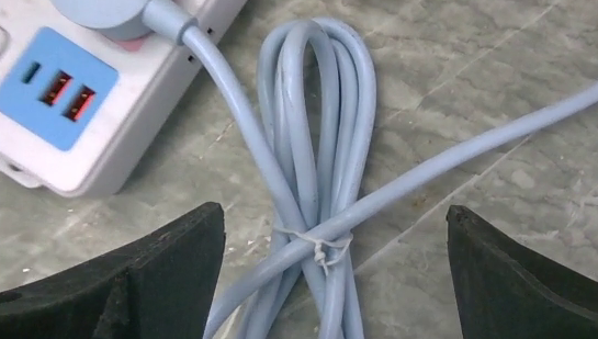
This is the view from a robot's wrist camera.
1. What's the distance from my viewpoint to point <394, 253>?
About 195 millimetres.
2. What's the depth to point <14, 230>?
Point <14, 230> sits about 209 millimetres away.
3. Check if point <584, 247> is closer to camera than point <131, 313>. Return a boolean.
false
4. Which one is closer to the lens, point <446, 42> or point <290, 264>, in this image?
That's point <290, 264>.
